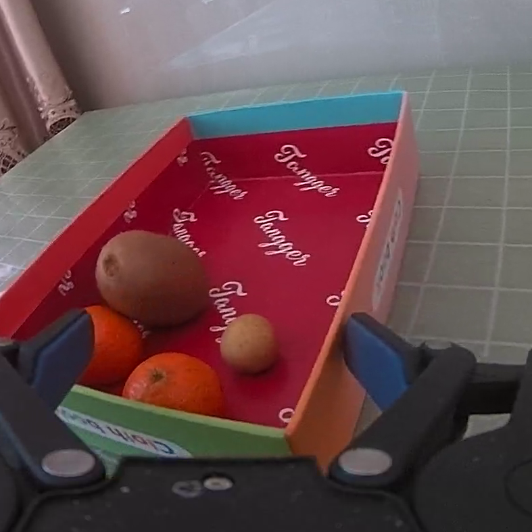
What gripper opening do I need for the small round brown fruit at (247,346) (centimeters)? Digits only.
2.4
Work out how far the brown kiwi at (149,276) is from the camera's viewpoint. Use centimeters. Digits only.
22.8
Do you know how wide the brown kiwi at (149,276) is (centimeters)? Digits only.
5.4
